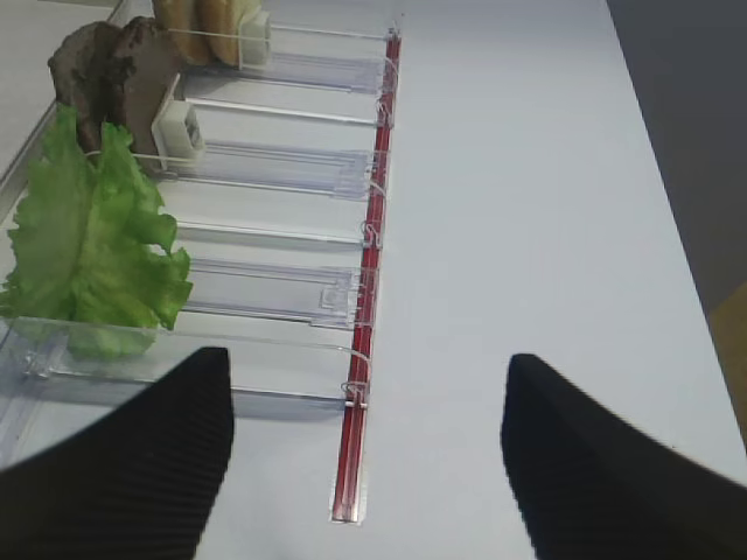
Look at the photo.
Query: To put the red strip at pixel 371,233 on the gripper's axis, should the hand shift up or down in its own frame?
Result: Down
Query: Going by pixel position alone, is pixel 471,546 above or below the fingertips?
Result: Below
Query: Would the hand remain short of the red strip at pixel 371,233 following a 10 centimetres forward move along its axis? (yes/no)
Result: Yes
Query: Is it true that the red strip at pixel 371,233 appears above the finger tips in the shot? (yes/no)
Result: Yes
